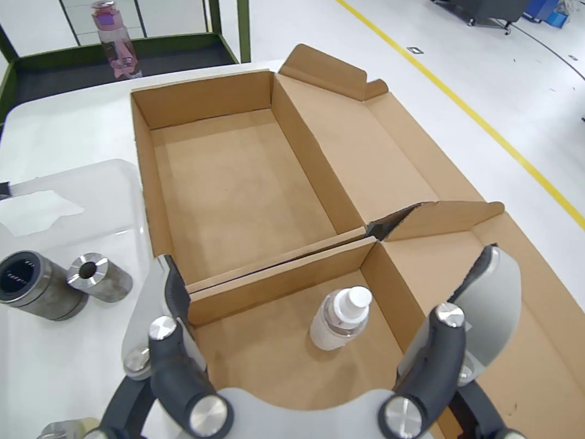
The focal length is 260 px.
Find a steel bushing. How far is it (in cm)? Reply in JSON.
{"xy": [98, 279], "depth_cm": 24.5}
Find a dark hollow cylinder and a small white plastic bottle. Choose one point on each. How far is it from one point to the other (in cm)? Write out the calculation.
Dark hollow cylinder: at (33, 285), depth: about 21.7 cm
Small white plastic bottle: at (337, 317), depth: about 18.8 cm
Offset across the image: about 26.8 cm
Depth offset = 21.7 - 18.8 = 2.9 cm
Distance = sqrt(offset across the image^2 + depth offset^2) = sqrt(26.8^2 + 2.9^2) = 27.0 cm
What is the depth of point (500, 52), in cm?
243.1
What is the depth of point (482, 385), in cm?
22.6
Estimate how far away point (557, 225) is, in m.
1.298
